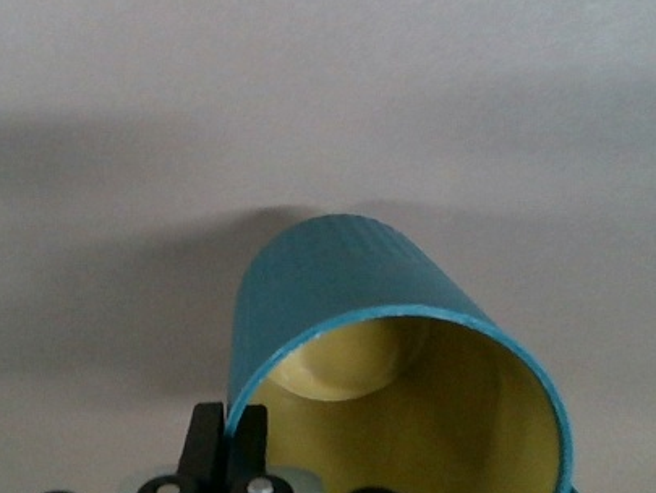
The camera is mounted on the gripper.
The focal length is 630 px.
Q: Say the depth of the spot at pixel (x=501, y=185). I need it in inches.
A: The distance between the lens and the spot at pixel (x=501, y=185) is 10.9 in.
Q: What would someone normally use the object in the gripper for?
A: It looks like a cup, which is normally used for holding drinks.
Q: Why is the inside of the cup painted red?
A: It's actually yellow inside.
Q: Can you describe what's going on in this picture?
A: A black gripper at the bottom edge is at the rim of a cup that is blue outside and yellow inside. The cup's open end faces the camera, and behind it is a plain greyish surface with soft shadows.
Q: how far apart the spot at pixel (x=269, y=279) and the cup near (x=399, y=342)
I need it in inches.
A: From the spot at pixel (x=269, y=279) to the cup near (x=399, y=342) it is 2.8 in.
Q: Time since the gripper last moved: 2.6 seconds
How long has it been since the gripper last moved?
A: It has been 2.6 seconds since the gripper last moved.
Q: At what distance from the camera does the cup near (x=399, y=342) appear (inches)?
A: The cup near (x=399, y=342) lies at roughly 9.1 in from the camera.
